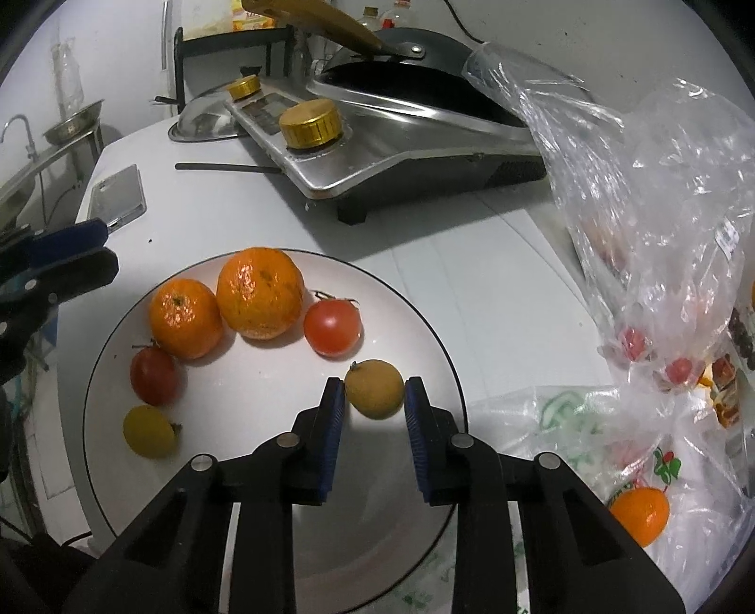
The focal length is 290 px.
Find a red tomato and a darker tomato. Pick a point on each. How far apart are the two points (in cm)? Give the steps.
Red tomato: at (333, 326), depth: about 13.4 cm
Darker tomato: at (154, 376), depth: about 10.3 cm
Difference across the image: about 8.5 cm
Depth difference = 13.4 - 10.3 = 3.1 cm
Distance = sqrt(difference across the image^2 + depth difference^2) = sqrt(8.5^2 + 3.1^2) = 9.0 cm
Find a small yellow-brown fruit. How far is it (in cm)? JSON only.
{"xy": [375, 399], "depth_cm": 11.3}
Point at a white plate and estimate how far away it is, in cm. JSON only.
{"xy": [264, 402], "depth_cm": 12.7}
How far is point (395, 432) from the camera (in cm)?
12.3
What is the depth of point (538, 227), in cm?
27.9
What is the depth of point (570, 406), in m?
0.124
